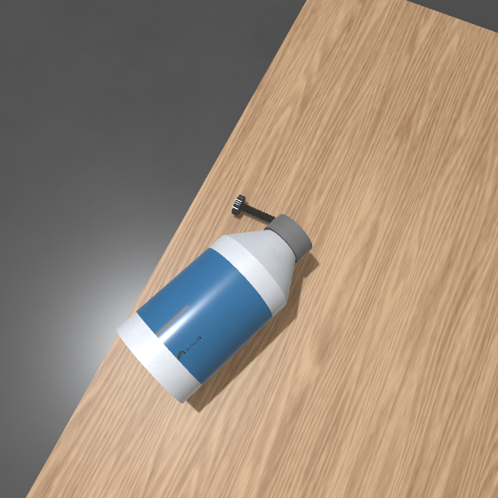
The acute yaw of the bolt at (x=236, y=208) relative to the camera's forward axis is 64 degrees.
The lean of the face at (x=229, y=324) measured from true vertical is 52 degrees.
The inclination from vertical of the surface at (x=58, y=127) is 90 degrees.
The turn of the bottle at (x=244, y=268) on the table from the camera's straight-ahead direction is 47 degrees.
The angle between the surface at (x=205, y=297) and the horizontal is 2 degrees.
